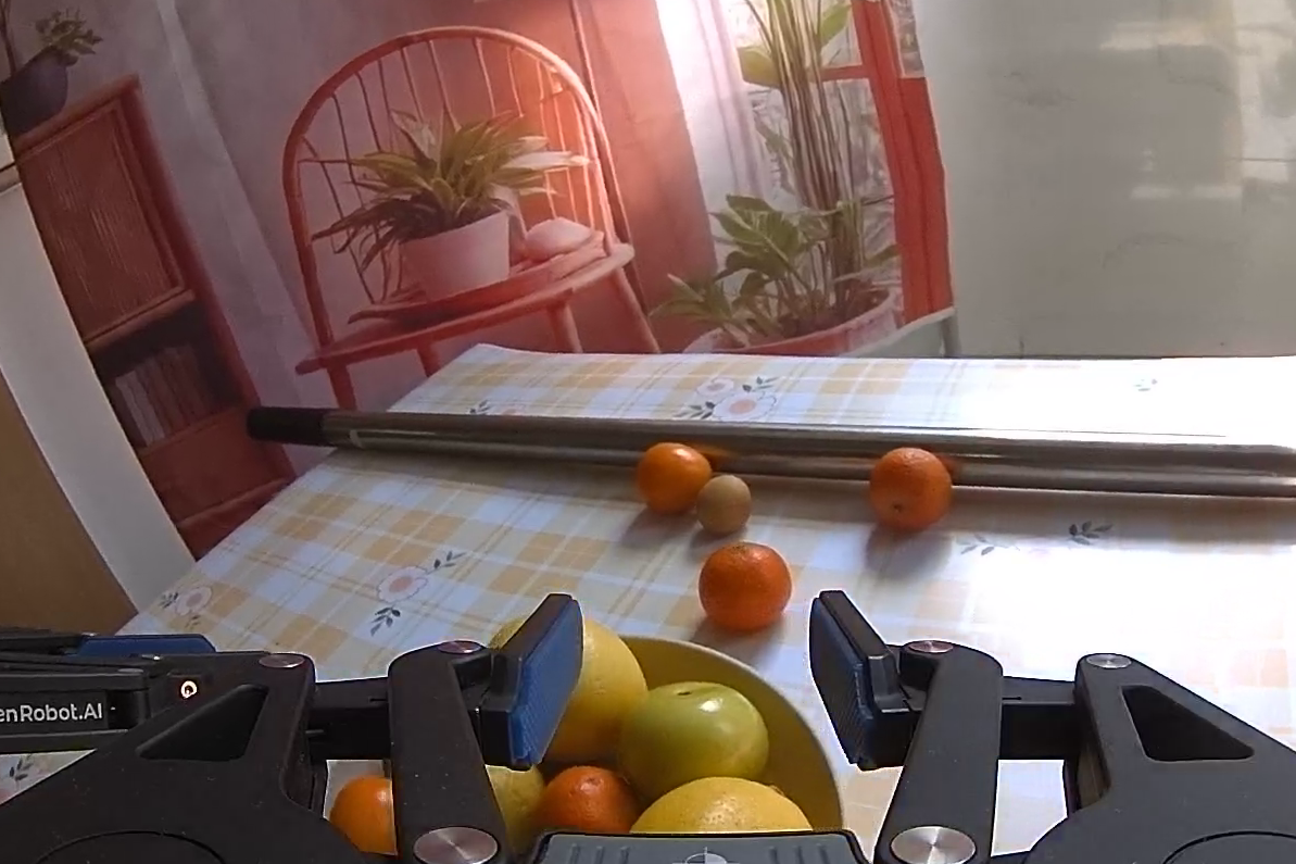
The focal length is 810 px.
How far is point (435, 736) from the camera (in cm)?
7.5
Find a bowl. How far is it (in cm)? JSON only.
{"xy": [802, 771], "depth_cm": 23.3}
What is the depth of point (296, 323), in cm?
93.3
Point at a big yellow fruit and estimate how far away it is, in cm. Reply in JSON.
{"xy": [712, 804], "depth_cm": 19.7}
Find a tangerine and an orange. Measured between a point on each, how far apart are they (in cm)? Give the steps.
Tangerine: at (669, 472), depth ≈ 40.7 cm
Orange: at (742, 584), depth ≈ 31.9 cm
Gap in the image plane ≈ 5.0 cm
Depth gap = 40.7 − 31.9 = 8.8 cm
Total distance = √(gap in the image plane² + depth gap²) = √(5.0² + 8.8²) = 10.1 cm
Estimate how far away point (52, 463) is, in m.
0.947
